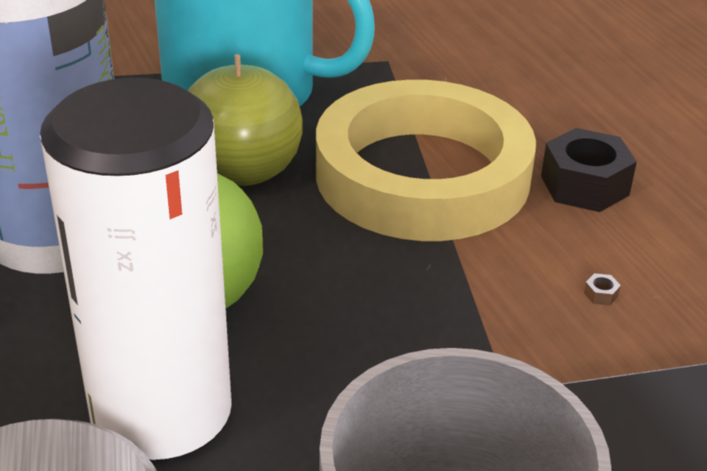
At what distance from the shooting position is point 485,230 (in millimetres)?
520

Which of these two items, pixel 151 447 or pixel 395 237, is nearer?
pixel 151 447

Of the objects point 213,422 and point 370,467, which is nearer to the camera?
point 370,467

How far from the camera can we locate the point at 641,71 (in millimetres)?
646

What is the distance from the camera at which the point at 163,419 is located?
390 mm

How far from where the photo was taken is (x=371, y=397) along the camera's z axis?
0.294 m

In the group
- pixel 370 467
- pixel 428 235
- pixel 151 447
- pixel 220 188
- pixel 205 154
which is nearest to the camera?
pixel 370 467

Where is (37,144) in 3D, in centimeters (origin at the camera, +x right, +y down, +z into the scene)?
(-12.7, -3.7, 44.9)

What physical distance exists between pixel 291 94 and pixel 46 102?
0.423 feet

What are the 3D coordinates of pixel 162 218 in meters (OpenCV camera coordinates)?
(-0.058, -0.005, 0.339)

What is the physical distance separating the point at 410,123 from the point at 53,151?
0.279 metres

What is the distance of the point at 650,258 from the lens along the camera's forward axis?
1.668ft

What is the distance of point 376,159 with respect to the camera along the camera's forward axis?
56.7 centimetres

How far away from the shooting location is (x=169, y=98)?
0.351 metres

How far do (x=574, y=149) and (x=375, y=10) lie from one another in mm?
202

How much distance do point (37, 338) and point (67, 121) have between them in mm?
147

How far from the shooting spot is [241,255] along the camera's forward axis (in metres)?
0.442
